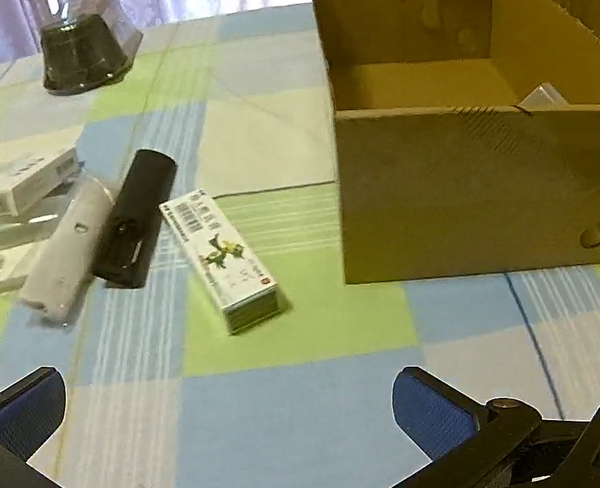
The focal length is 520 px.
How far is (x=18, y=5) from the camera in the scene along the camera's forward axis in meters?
1.362

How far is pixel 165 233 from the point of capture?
402 millimetres

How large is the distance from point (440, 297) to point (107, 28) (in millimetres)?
538

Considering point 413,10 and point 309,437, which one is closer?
point 309,437

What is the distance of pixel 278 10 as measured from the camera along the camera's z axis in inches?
29.18

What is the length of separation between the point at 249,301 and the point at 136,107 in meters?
0.347

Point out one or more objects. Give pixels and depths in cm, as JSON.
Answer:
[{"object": "cardboard box", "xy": [490, 190], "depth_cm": 29.0}, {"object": "bench", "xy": [295, 432], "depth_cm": 27.4}, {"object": "black remote", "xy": [131, 227], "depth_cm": 38.6}]

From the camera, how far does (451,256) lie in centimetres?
32.8

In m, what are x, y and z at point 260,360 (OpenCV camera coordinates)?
(-0.023, 0.071, 0.310)

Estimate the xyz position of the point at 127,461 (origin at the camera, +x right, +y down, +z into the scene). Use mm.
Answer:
(-94, 124, 263)

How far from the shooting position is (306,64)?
0.594m

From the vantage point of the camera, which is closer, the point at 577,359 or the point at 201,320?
the point at 577,359

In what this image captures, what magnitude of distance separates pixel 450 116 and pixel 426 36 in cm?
34.1

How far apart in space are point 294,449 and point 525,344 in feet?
0.508

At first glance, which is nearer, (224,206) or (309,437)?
(309,437)

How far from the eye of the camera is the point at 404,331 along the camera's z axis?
317 millimetres

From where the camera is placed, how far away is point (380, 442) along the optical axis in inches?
10.44

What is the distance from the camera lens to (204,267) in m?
0.334
